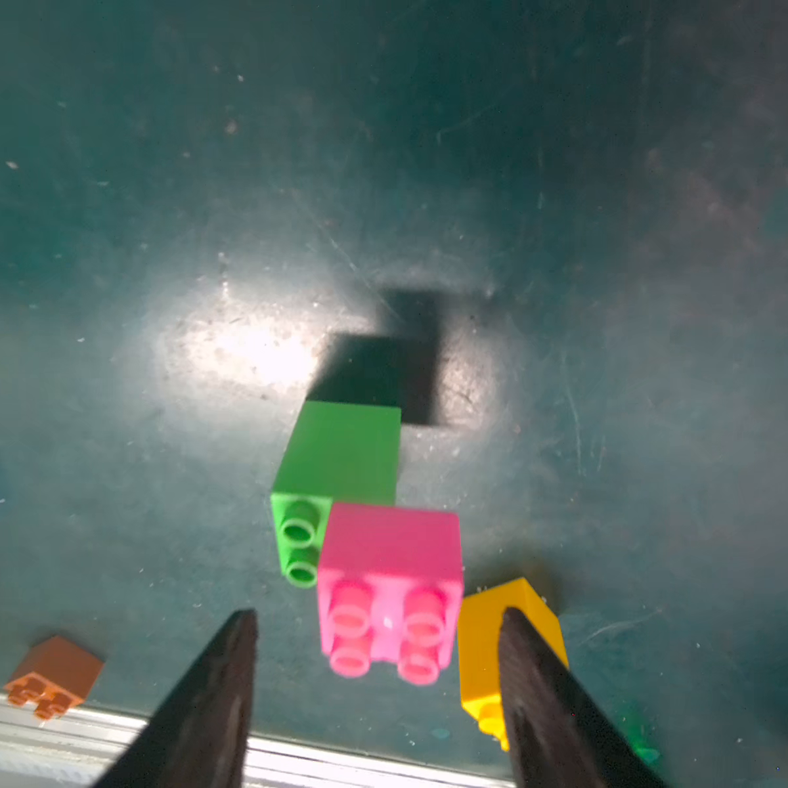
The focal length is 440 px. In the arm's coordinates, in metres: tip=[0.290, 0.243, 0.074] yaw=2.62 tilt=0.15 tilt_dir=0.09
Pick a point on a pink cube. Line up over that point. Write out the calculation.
Pink cube: pixel (389, 586)
Spot straight below the gripper: (369, 625)
Offset right in the picture: about 0.004 m
Offset up in the picture: about 0.008 m
Picture right, in the arm's axes = (cos(yaw), sin(yaw)) = (cos(2.62), sin(2.62)) = (-0.867, 0.498)
Picture up, in the arm's axes = (-sin(yaw), cos(yaw)) = (-0.498, -0.867)
Move = offset right * picture right + offset up * picture up = 0.004 * (-0.867, 0.498) + 0.008 * (-0.498, -0.867) = (-0.007, -0.005) m
Goal = tip + move = (0.290, 0.243) + (-0.007, -0.005) = (0.283, 0.238) m
Distance to move = sqrt((-0.007)^2 + (-0.005)^2) = 0.009 m
Lined up before the move (within 0.02 m)? 0.009 < 0.02, so yes
